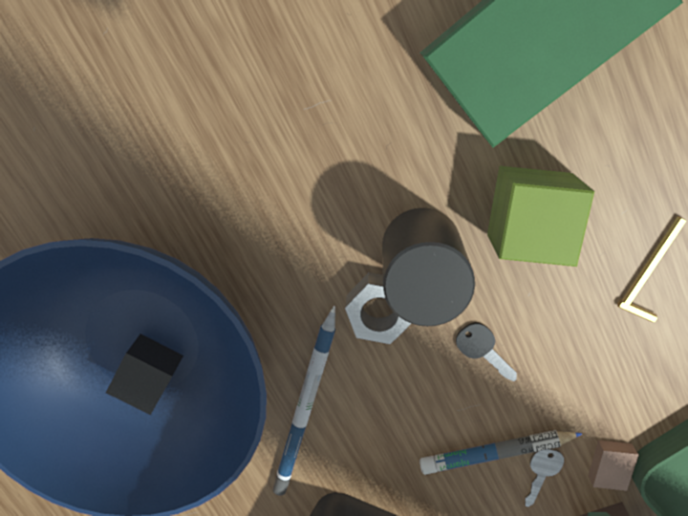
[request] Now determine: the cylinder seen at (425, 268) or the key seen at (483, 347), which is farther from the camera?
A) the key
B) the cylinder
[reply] A
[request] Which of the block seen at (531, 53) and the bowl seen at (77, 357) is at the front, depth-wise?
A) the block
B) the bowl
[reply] A
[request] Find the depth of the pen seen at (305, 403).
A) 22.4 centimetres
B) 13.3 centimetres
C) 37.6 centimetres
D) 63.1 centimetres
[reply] C
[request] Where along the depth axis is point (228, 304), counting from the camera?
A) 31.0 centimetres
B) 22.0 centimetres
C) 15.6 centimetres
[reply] A
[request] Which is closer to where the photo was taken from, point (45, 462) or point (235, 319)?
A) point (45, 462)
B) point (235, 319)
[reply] B
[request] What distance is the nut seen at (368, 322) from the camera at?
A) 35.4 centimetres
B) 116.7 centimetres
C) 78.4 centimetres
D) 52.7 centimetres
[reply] A
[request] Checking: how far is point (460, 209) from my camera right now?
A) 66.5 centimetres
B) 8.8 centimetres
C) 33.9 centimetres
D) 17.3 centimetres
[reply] C
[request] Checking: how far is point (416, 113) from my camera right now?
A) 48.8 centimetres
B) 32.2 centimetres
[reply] B
